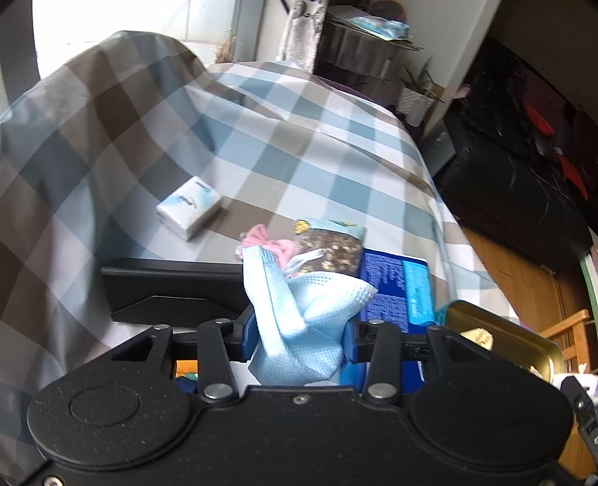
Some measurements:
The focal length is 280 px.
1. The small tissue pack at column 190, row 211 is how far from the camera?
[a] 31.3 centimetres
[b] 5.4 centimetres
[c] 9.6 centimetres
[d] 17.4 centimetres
a
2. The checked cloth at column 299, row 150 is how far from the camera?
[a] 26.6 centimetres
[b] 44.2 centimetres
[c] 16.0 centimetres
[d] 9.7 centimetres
b
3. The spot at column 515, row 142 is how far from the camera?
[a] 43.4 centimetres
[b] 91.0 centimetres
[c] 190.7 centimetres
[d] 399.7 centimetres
b
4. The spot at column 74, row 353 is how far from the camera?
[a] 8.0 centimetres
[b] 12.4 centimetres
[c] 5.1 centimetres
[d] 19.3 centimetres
d
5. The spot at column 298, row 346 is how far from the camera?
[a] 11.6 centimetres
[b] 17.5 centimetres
a
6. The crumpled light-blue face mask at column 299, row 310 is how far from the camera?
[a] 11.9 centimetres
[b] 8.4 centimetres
a
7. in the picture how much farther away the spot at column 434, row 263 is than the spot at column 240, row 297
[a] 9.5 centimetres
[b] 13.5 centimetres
b
